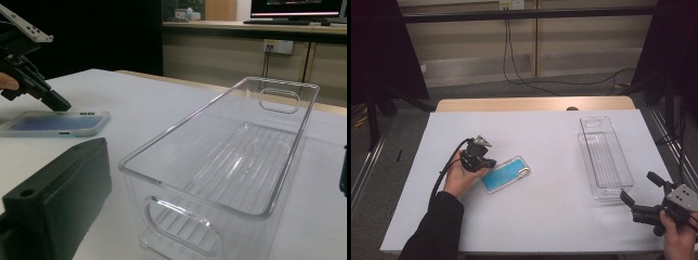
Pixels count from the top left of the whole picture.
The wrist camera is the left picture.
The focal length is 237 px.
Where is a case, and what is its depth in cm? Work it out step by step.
Pixel: (55, 124)
Endpoints: (4, 124), (106, 124)
Apparent span = 106 − 4 = 102 px
Actual span ≈ 15.8 cm
Depth = focal length × actual span ÷ apparent span = 237 × 15.8 ÷ 102 = 36.7 cm
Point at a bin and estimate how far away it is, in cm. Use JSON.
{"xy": [229, 163], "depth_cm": 27.7}
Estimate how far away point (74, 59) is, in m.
1.03
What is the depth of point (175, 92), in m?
0.50
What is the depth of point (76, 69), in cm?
105.8
